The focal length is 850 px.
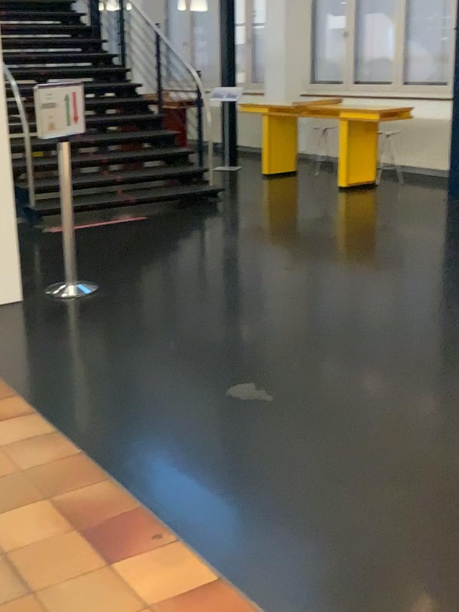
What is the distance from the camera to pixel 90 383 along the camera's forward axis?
13.6ft

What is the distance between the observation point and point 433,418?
145 inches

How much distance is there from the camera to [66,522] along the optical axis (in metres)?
2.87

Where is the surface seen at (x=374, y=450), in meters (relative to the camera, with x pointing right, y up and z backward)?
(0.56, -0.56, -3.38)

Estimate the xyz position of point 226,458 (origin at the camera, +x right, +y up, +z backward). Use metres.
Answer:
(-0.01, -0.59, -3.33)

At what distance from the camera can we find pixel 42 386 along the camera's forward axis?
4.09 metres

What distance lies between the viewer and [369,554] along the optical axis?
270 centimetres

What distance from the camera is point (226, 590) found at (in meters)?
2.52

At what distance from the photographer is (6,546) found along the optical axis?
8.97ft

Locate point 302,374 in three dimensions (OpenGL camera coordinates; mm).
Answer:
(349, -331, -4159)

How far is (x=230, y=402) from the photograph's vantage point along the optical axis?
3.85 meters

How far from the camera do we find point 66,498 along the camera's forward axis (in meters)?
3.03
